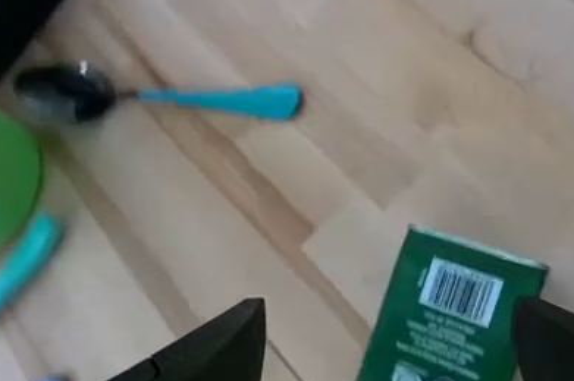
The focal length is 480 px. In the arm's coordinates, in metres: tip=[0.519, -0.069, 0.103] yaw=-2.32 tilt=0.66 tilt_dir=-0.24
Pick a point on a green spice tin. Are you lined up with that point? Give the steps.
Green spice tin: pixel (449, 342)
Going straight down, the gripper lands at: (449, 324)
Gap right in the picture: about 0.000 m
Gap up in the picture: about -0.007 m
Picture right, in the arm's axes = (cos(yaw), sin(yaw)) = (cos(-2.32), sin(-2.32)) = (-0.681, -0.732)
Picture up, in the arm's axes = (-sin(yaw), cos(yaw)) = (0.732, -0.681)
Move = gap right * picture right + gap up * picture up = 0.000 * (-0.681, -0.732) + (-0.007) * (0.732, -0.681) = (-0.005, 0.005) m
New position = tip + move = (0.519, -0.069) + (-0.005, 0.005) = (0.514, -0.064) m
Distance to move = sqrt((-0.005)^2 + 0.005^2) = 0.007 m
Lined up (within 0.02 m)? 0.007 < 0.02, so yes
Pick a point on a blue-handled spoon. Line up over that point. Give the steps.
Blue-handled spoon: pixel (166, 97)
Going straight down, the gripper lands at: (449, 324)
Gap right in the picture: about -0.171 m
Gap up in the picture: about 0.141 m
Picture right, in the arm's axes = (cos(yaw), sin(yaw)) = (cos(-2.32), sin(-2.32)) = (-0.681, -0.732)
Picture up, in the arm's axes = (-sin(yaw), cos(yaw)) = (0.732, -0.681)
Move = gap right * picture right + gap up * picture up = -0.171 * (-0.681, -0.732) + 0.141 * (0.732, -0.681) = (0.220, 0.029) m
New position = tip + move = (0.519, -0.069) + (0.220, 0.029) = (0.739, -0.040) m
Distance to move = sqrt(0.220^2 + 0.029^2) = 0.222 m
Lined up before moving (within 0.02 m)? 0.222 >= 0.02, so no
